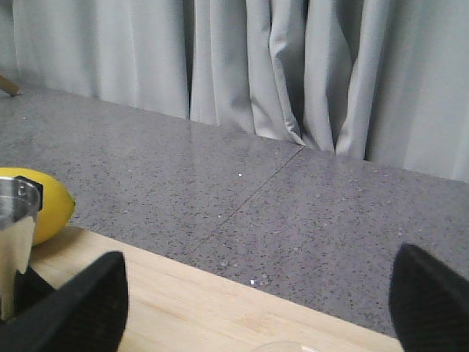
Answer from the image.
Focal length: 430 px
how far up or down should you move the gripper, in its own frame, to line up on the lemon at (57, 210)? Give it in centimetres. 8.0 cm down.
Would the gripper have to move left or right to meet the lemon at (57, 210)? Left.
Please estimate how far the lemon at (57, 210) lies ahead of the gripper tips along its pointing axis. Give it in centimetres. 20.0 cm.
